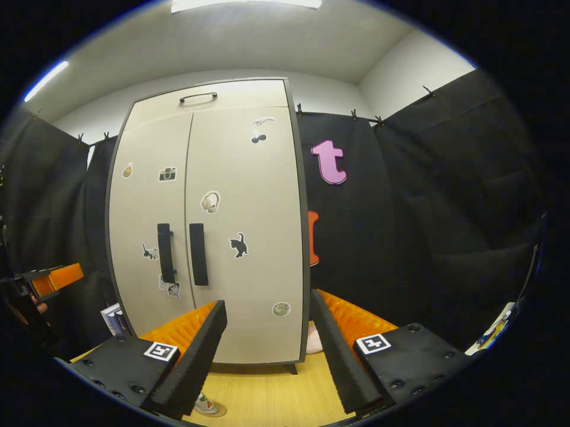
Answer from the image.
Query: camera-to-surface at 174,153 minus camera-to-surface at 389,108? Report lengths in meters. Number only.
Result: -0.750
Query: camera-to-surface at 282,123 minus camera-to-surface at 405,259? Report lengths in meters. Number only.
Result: -0.468
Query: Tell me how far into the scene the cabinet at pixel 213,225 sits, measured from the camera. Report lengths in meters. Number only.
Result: 0.427
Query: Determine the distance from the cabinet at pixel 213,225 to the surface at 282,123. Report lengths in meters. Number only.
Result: 0.354
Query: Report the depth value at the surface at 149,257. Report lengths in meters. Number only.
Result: 0.404
